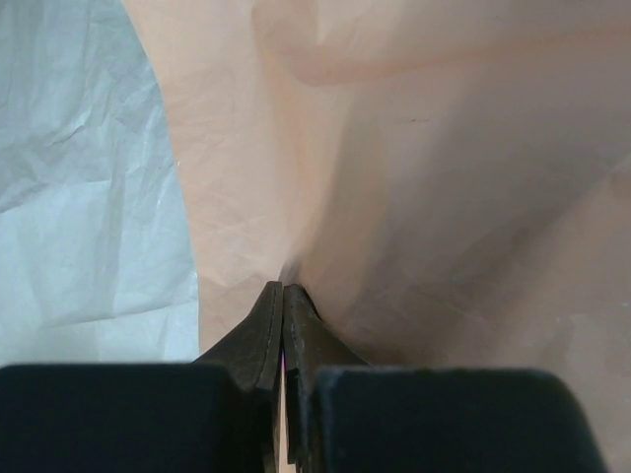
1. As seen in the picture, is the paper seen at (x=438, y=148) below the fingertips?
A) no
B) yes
A
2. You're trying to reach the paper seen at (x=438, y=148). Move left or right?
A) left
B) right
B
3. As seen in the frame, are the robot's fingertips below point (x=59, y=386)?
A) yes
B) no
B
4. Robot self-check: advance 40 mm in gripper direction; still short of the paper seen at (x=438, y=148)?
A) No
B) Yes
A
